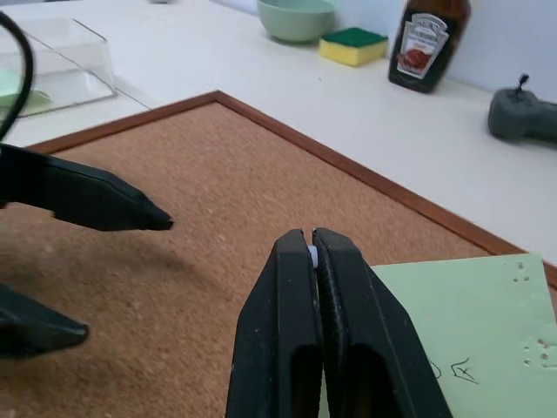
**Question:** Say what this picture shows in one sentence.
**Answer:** Black gripper fingers are held over a framed cork board with a pale green sheet of paper on it, on a white surface.

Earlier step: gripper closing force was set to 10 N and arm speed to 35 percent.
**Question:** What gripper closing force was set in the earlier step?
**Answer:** 10 N

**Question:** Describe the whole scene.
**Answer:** A cork board with a brown frame lies on a white surface, and a pale green paper with dark marks and small holes rests on its right side. Black gripper fingers reach in from the bottom and the left. Behind the board are a clear container, a light green bowl, a yellow and green sponge, a dark brown bottle and a dark grey object.

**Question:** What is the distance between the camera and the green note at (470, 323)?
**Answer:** Roughly 9.9 centimetres

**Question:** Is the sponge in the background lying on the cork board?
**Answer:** No, it is on the white surface beyond the board.

